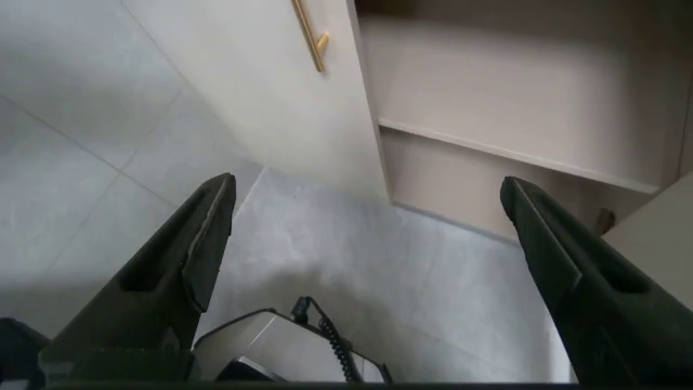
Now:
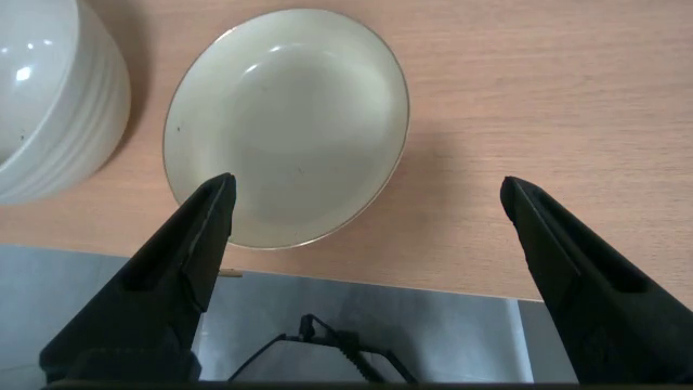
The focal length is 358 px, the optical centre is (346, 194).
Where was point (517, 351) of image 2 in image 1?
[549, 344]
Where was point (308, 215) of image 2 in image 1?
out of view
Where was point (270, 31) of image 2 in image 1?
out of view
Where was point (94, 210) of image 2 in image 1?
out of view
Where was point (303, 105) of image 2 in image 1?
out of view
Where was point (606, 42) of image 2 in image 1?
out of view
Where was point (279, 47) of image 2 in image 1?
out of view
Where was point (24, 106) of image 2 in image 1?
out of view
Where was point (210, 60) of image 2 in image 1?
out of view
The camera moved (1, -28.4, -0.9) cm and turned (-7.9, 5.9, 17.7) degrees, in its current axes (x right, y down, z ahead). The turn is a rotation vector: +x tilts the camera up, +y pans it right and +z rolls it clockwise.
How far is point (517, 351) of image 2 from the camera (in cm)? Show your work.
Match in image 1: (549, 344)
Lens distortion: small
With the camera's turn undone = (549, 344) rotated by (7.9, -5.9, -17.7) degrees = (522, 227)
Parallax in y = 227 - 351 = -124 px
Pixels from centre = 227 - 194 = 33 px
Depth = (focal length × move down - pixels from centre × move ahead) / parallax = (358 × (-28.4) - 33 × (-0.9)) / (-124) = (-10167.2 - (-29.7)) / (-124) = -10137.5 / (-124) = 81.8 cm
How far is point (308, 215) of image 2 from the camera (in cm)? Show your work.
Match in image 1: out of view, so can't triangulate
Estimated depth ≈ 20.2 cm
